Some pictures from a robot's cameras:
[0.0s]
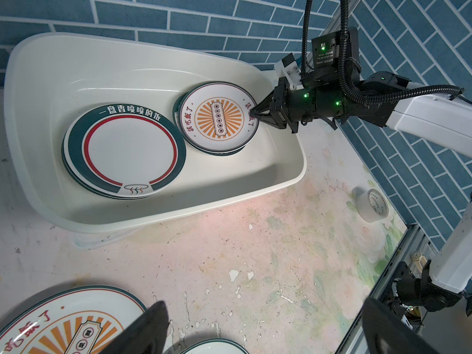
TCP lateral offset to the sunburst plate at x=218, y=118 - Left by 10.2 cm.
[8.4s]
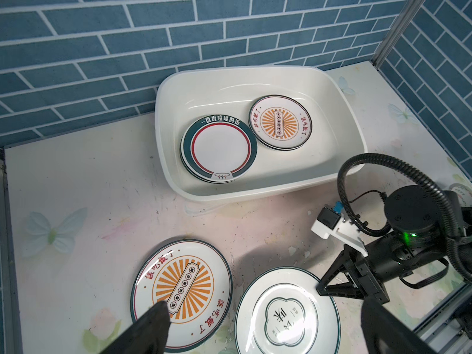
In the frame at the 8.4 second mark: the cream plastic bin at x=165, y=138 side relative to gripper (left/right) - Left.
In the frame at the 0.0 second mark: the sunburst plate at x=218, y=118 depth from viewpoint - 46.6 cm.
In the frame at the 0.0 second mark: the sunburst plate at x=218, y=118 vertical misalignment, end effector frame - Up by 2.6 cm.
